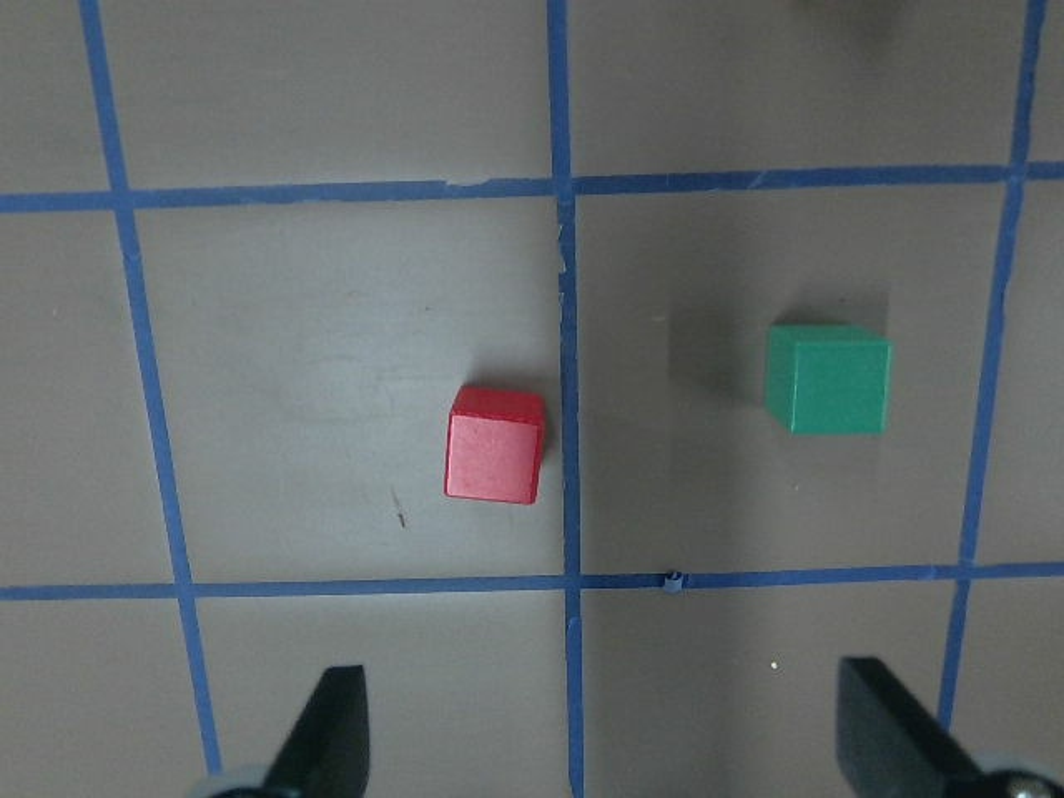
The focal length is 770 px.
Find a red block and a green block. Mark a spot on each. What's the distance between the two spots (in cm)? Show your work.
Red block: pixel (496, 428), depth ≈ 39.8 cm
Green block: pixel (828, 369), depth ≈ 38.6 cm
Offset across the image ≈ 17.0 cm
Depth offset = 39.8 − 38.6 = 1.2 cm
Straight-line distance = √(offset across the image² + depth offset²) = √(17.0² + 1.2²) = 17.0 cm
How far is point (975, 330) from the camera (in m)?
0.432
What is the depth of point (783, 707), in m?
0.503
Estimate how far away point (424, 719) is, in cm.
50.7
